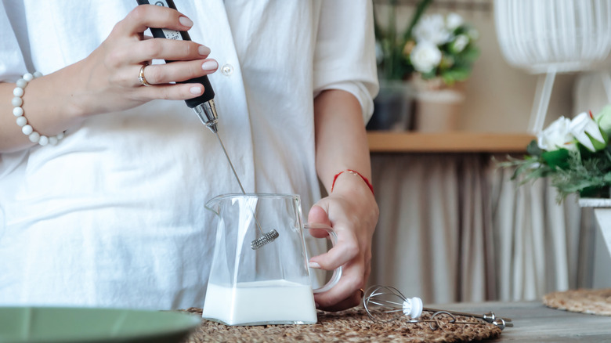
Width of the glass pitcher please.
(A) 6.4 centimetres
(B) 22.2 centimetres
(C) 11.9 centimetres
C
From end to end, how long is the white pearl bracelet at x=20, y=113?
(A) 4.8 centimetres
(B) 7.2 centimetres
B
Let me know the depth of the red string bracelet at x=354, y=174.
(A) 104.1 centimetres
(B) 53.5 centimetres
A
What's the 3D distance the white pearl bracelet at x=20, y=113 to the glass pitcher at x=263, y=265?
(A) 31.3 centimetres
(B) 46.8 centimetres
A
